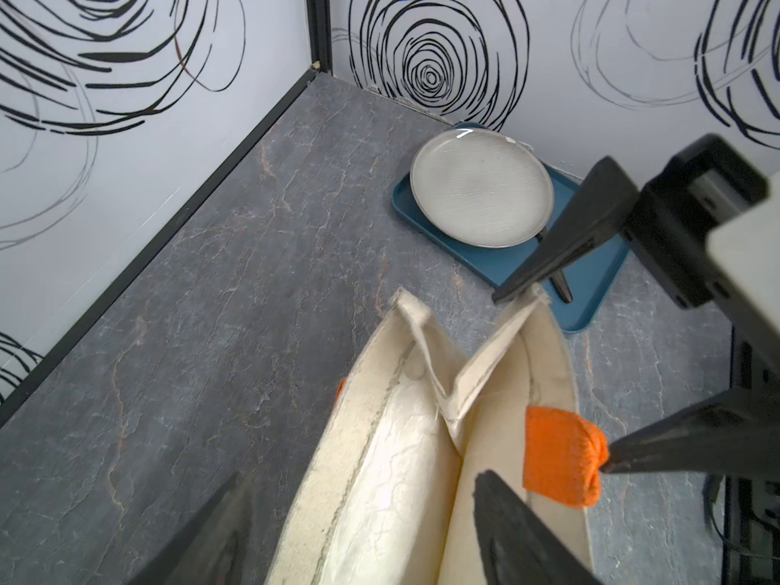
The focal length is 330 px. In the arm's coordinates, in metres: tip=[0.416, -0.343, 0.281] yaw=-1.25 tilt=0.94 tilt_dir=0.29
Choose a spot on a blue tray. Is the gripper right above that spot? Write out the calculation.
Blue tray: at (498, 268)
Going straight down, the gripper lands at: (357, 476)
Offset right in the image ≈ 0.189 m
Offset up in the image ≈ 0.230 m
Image right, in the arm's axes = (cos(yaw), sin(yaw)) = (cos(-1.25), sin(-1.25)) = (0.315, -0.949)
Image up, in the arm's axes = (-sin(yaw), cos(yaw)) = (0.949, 0.315)
Move = offset right × image right + offset up × image up = 0.189 × (0.315, -0.949) + 0.230 × (0.949, 0.315) = (0.278, -0.107) m
New position = tip + move = (0.416, -0.343) + (0.278, -0.107) = (0.694, -0.450) m
Distance to move = √(0.278² + (-0.107)²) = 0.298 m
Lined up (within 0.02 m)? 0.298 ≥ 0.02, so no
